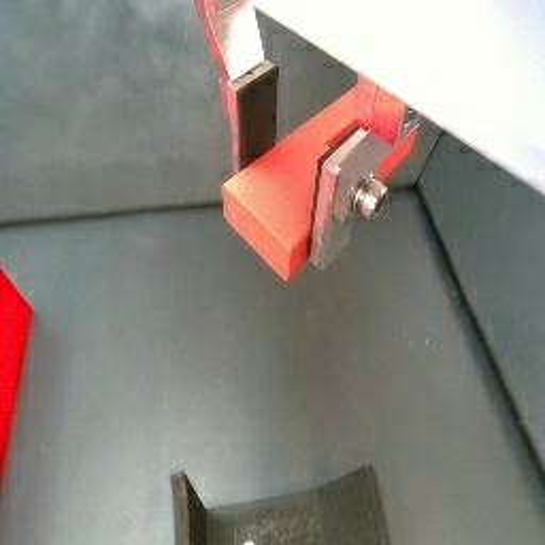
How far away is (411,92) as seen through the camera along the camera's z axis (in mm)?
74

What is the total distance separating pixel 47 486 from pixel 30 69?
270mm

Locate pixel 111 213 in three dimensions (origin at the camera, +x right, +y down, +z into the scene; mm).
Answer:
(-155, -46, 332)

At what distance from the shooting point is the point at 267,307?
283 millimetres

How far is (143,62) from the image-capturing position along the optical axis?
0.308 metres

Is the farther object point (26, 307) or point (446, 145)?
point (446, 145)

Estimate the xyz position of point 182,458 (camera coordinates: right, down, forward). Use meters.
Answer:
(-0.057, 0.094, 0.226)

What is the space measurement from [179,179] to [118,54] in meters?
0.101

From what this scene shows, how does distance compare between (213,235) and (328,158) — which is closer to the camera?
(328,158)

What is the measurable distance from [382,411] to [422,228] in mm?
154

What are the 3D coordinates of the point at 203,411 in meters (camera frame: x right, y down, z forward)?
(-0.046, 0.075, 0.242)

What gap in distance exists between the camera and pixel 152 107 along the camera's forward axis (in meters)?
0.314

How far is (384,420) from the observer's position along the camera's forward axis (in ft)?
0.783

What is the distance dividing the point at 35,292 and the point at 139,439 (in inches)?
5.84

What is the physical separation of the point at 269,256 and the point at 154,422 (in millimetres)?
155

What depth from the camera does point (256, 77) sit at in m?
0.132

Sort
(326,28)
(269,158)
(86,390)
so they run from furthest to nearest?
(86,390), (269,158), (326,28)

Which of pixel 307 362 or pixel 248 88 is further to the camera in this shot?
pixel 307 362

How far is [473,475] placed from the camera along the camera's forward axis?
0.221m

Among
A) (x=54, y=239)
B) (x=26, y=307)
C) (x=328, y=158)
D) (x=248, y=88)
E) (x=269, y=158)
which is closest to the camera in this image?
(x=328, y=158)

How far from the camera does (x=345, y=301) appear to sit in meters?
0.286

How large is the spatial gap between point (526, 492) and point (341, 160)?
0.742ft

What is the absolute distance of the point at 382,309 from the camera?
11.11 inches
